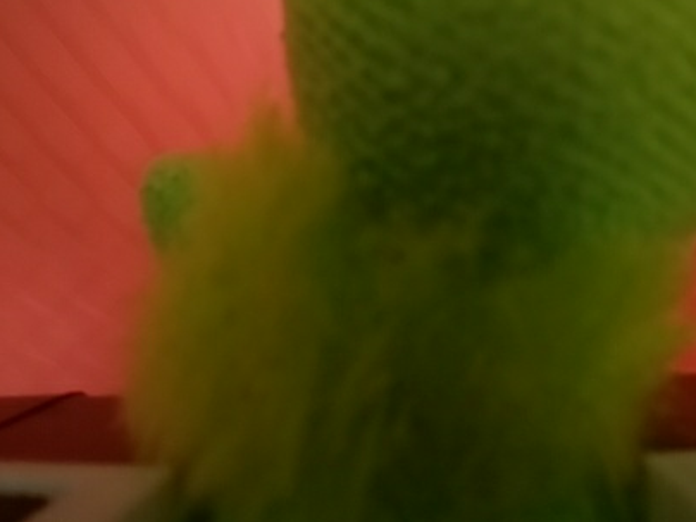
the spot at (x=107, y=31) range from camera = 9 cm
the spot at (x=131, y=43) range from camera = 9 cm
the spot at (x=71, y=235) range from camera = 11 cm
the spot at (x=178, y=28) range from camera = 9 cm
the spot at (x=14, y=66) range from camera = 10 cm
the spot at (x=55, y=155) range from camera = 10 cm
